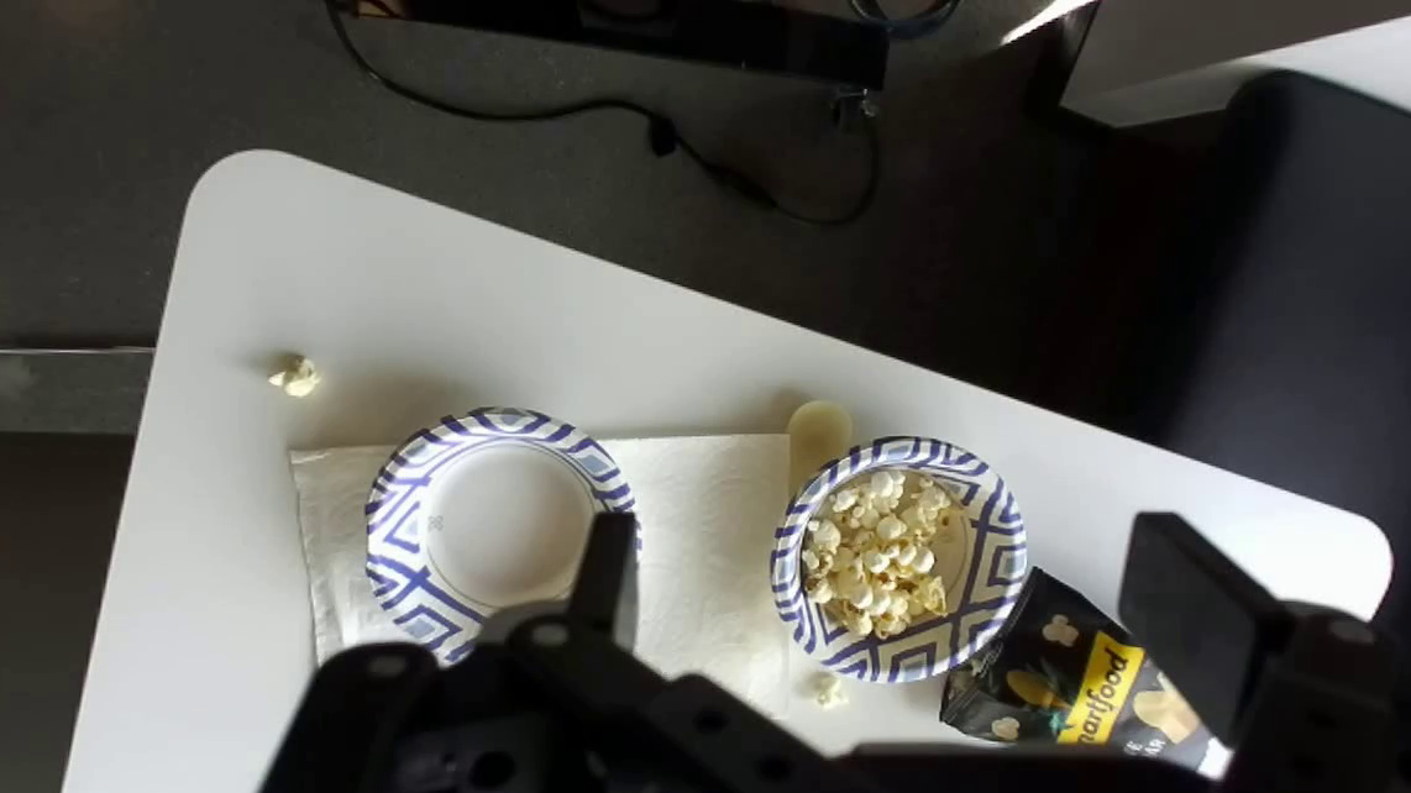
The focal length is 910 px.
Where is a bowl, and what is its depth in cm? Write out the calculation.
Position in the image: (979, 547)
Endpoints: (786, 626), (1012, 494)
Apparent span = √((1012 − 786)² + (626 − 494)²) = 262 px
Physical span ≈ 15.0 cm
Distance from the camera = focal length × physical span / apparent span = 910 × 15.0 / 262 = 52.1 cm
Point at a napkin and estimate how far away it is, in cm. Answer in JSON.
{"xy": [704, 479], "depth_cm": 52.8}
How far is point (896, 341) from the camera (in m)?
1.33
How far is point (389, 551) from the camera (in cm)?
49.4
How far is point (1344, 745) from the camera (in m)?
0.09
